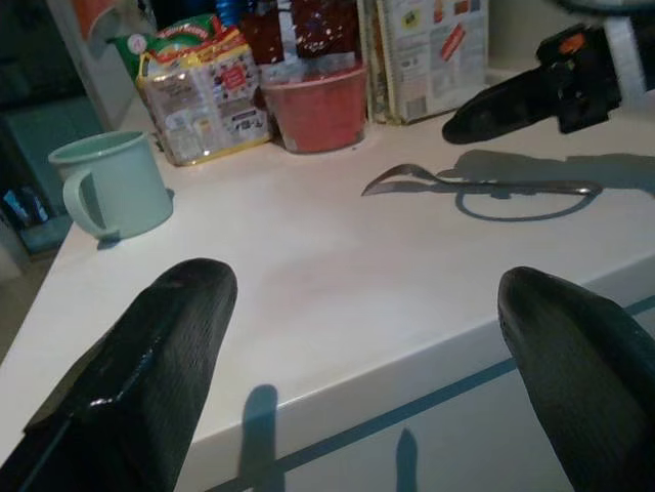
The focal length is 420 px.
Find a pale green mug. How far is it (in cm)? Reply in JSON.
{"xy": [117, 199], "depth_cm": 35.1}
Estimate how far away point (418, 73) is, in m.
0.495
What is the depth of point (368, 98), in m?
0.549
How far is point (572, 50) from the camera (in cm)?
23.4
